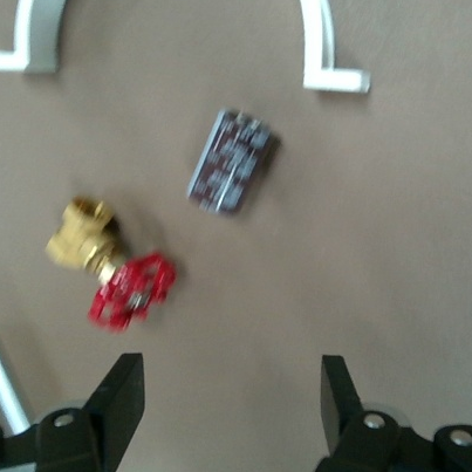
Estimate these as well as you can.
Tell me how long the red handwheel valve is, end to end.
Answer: 4.8 cm
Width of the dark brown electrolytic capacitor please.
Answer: 2.8 cm
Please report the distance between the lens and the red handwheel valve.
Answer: 22.9 cm
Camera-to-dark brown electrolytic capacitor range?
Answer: 22.1 cm
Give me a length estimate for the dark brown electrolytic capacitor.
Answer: 5.1 cm
